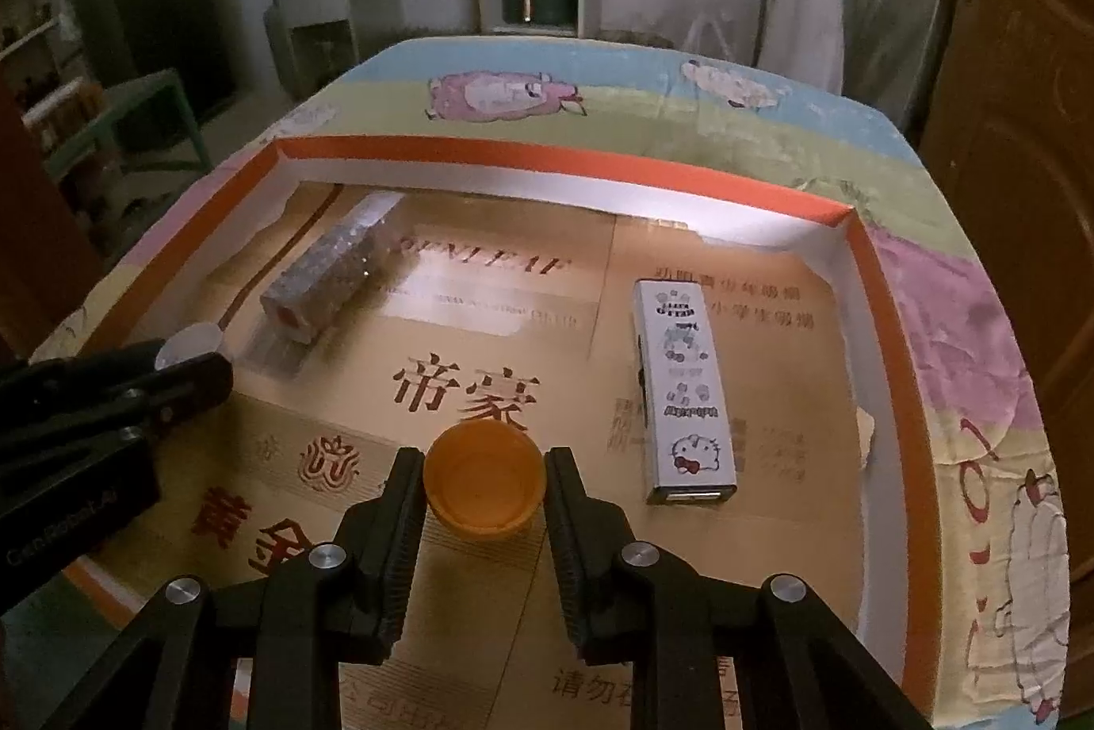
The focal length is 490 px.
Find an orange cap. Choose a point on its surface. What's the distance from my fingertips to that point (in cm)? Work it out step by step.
Where the fingertips would meet: at (491, 470), depth ≈ 12.9 cm
Orange cap: at (486, 470), depth ≈ 11.4 cm
Ahead = object depth − fingertip depth = 11.4 − 12.9 = -1.5 cm
Right of the fingertips ≈ -0.1 cm
Down from the fingertips ≈ -0.4 cm
Total distance = √(ahead² + right² + down²) = √((-1.5)² + (-0.1)² + (-0.4)²) = 1.6 cm
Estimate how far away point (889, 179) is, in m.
0.252
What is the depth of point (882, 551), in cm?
10.3
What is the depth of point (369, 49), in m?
1.614
